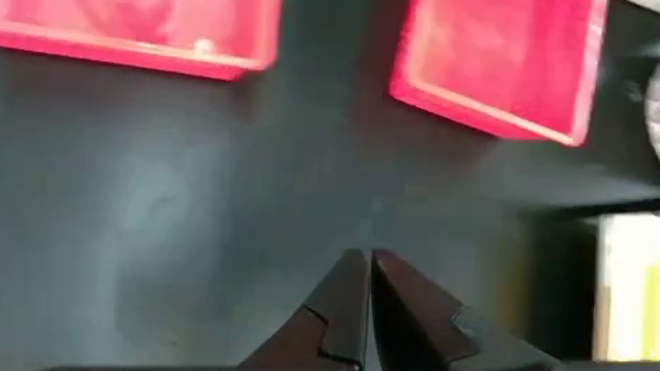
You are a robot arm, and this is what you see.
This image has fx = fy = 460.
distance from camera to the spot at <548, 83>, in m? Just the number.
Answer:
0.293
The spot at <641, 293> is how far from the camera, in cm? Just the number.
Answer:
27.3
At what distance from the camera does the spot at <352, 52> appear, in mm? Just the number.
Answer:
290
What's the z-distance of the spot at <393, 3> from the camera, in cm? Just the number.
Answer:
30.1
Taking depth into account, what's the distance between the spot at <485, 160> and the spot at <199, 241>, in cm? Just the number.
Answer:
19.1
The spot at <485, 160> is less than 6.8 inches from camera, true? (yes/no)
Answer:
No
